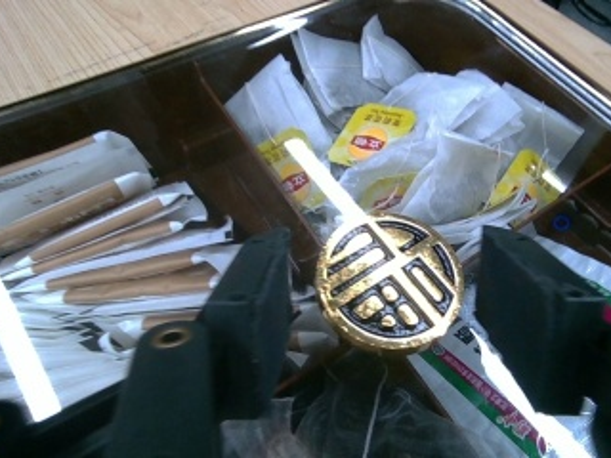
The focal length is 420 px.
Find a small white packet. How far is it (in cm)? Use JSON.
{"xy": [390, 63], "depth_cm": 19.1}
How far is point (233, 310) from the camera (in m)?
0.067
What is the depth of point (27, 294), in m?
0.123
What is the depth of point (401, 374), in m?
0.112
